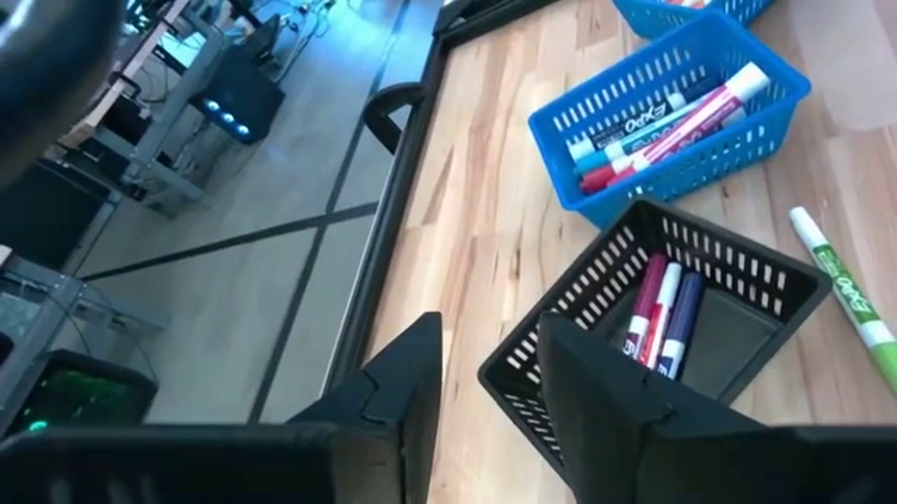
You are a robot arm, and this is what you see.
1. Tapping the green marker near x=864, y=317 on its left side as the camera sees it: will that move the green marker near x=864, y=317 away from the blue marker near x=680, y=328?
Yes.
2. When adding a border on one side to centre the green marker near x=864, y=317, which side gets the border, left or right?
Right.
3. Hooking the blue marker near x=680, y=328 and towing it rightward across the picture would take it which way, toward the centre or away from the centre?
Away from the centre.
